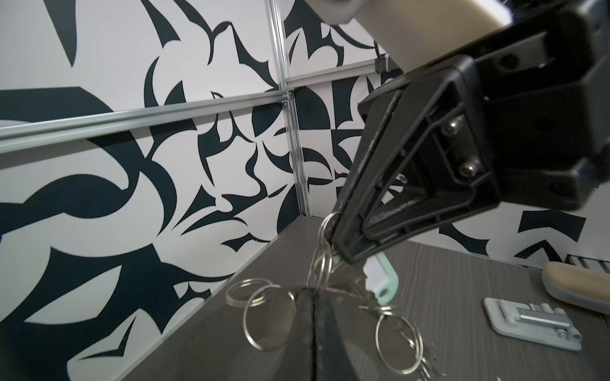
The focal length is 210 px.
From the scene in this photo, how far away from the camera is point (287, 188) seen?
2.604 feet

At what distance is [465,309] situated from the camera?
41.0 centimetres

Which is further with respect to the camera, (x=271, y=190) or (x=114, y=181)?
(x=271, y=190)

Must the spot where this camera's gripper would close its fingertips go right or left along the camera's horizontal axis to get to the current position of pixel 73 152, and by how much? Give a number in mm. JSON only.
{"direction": "left", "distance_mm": 387}

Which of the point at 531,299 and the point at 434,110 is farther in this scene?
the point at 531,299

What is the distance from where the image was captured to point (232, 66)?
1.849ft

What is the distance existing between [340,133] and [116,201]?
568mm

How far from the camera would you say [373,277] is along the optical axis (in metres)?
0.106

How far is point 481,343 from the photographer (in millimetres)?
355

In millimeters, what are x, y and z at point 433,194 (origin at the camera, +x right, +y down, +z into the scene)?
(62, 6, 109)

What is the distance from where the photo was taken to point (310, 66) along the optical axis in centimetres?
65.9

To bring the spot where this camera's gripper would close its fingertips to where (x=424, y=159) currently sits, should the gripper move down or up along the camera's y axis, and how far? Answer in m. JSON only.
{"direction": "up", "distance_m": 0.061}

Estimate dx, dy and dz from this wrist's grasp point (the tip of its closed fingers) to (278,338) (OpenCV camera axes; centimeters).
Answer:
(-1.0, -0.4, -2.7)

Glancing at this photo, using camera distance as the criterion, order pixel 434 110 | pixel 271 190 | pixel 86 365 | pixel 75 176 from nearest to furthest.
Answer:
pixel 434 110, pixel 75 176, pixel 86 365, pixel 271 190

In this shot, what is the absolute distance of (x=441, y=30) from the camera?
0.094 meters

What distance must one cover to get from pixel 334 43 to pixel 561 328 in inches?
28.47

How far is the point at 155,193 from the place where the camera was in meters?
0.446

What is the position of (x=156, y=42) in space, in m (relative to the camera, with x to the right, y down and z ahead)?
(-0.308, -0.258, 0.418)

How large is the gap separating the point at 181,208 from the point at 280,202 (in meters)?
0.335

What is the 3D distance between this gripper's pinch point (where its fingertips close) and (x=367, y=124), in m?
0.087

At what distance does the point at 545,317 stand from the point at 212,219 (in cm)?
69.1

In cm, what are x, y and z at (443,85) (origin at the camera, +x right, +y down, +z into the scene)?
(5.0, -3.4, 8.1)

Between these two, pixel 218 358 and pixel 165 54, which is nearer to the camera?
pixel 218 358

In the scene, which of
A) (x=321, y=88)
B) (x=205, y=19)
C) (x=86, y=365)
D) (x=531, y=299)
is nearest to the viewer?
(x=86, y=365)

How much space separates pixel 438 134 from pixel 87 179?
513 millimetres

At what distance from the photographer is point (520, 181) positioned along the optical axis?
8.9 centimetres

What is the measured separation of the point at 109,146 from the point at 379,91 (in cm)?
47.5
